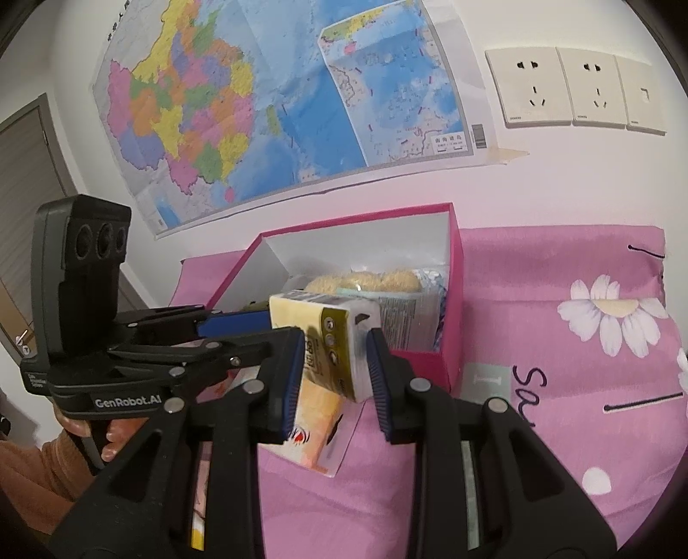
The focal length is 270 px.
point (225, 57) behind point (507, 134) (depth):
6.1 centimeters
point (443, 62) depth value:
19.3 centimeters
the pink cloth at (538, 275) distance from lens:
25.2 centimeters
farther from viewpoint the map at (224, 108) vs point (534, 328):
the map at (224, 108)
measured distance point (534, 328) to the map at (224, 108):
50.9 centimeters
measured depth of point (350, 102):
26.8 centimeters
